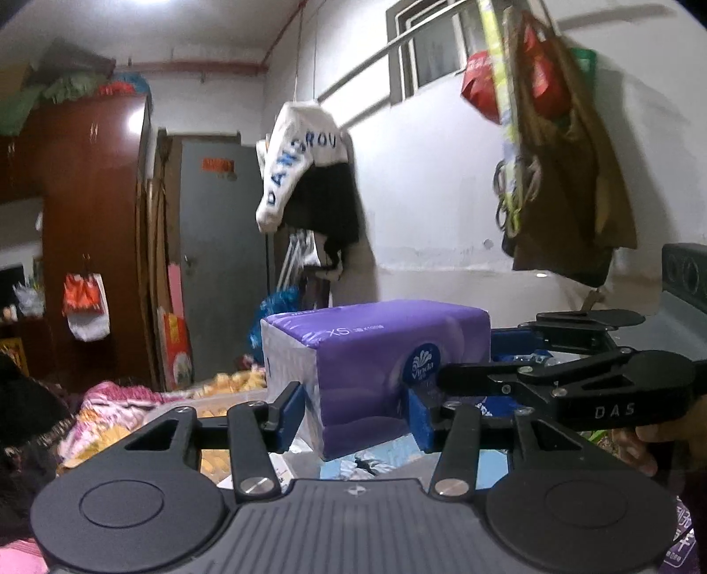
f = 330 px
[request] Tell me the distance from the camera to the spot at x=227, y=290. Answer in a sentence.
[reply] It's 251.6 cm away.
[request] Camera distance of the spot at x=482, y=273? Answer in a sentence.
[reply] The spot at x=482, y=273 sits about 90.9 cm away.
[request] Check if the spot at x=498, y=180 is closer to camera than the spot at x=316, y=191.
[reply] yep
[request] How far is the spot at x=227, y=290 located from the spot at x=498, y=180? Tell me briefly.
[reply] Straight line: 229.3 cm.
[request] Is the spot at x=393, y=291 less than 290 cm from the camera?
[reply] yep
